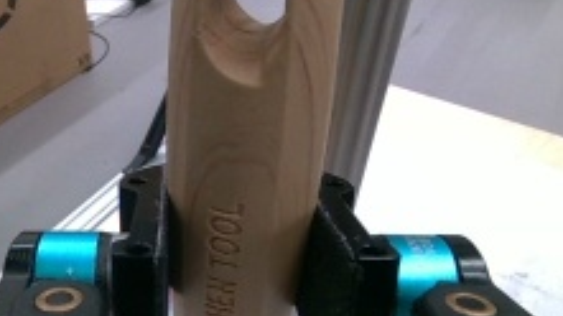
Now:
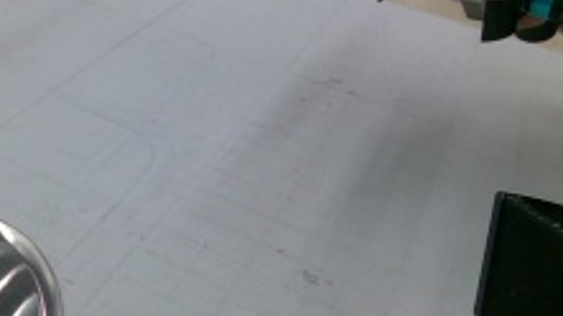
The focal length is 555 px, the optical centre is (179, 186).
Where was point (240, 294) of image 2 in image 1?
out of view
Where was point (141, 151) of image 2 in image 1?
out of view
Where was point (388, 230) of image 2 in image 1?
out of view
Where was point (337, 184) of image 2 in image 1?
out of view
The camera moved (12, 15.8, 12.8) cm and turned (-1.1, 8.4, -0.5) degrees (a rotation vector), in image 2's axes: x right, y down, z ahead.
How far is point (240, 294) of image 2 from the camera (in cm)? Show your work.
Same point in image 1: out of view, so can't triangulate
Estimated depth ≈ 27.5 cm
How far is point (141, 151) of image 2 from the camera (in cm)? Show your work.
Same point in image 1: out of view, so can't triangulate
Estimated depth ≈ 34.9 cm
